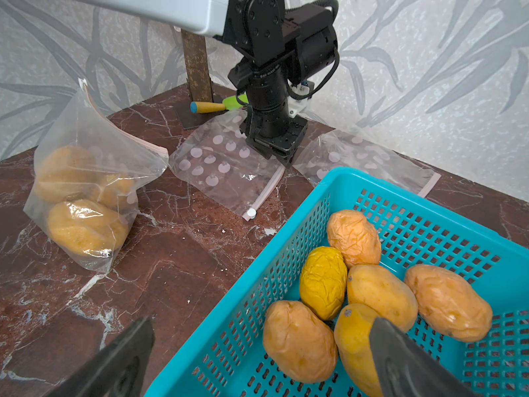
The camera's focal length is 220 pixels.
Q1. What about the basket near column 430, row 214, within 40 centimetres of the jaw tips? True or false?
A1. True.

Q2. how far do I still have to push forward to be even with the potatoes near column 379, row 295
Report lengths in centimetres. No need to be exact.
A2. Moving straight along its axis, the tool tip reaches the level of the potatoes near column 379, row 295 after 12 centimetres.

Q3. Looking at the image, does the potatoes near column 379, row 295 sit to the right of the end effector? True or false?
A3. True.

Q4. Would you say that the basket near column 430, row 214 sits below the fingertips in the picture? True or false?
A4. False.

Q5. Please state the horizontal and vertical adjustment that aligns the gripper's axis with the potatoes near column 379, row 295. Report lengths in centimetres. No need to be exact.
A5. In the gripper's frame, pointing the fingers straight at the potatoes near column 379, row 295 calls for a shift of 13 centimetres to the right and 12 centimetres down.

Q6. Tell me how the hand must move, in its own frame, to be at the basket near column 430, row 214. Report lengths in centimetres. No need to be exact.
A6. The fingertips will meet the basket near column 430, row 214 after a gripper-frame move of 22 centimetres to the right, 5 centimetres down and 19 centimetres forward.

